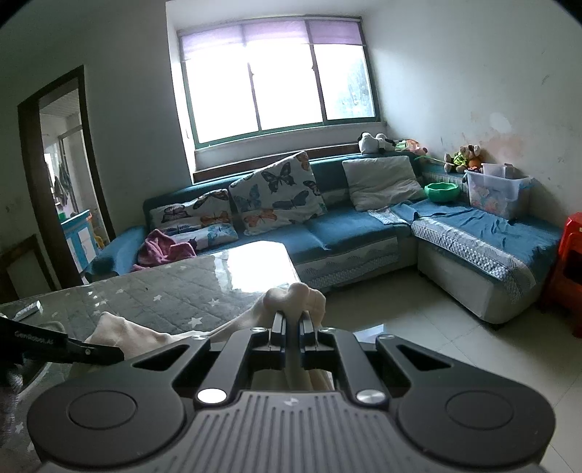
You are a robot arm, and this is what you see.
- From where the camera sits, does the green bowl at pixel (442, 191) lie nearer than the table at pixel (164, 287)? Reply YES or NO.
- NO
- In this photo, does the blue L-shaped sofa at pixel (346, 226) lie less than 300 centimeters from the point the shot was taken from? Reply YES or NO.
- YES
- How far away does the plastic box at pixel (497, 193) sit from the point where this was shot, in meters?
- Approximately 1.248 meters.
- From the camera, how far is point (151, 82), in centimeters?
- Maybe 156.5 centimeters.
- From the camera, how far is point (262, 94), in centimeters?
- 244.0 centimeters or so.
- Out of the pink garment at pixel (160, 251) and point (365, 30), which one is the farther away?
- That would be point (365, 30).
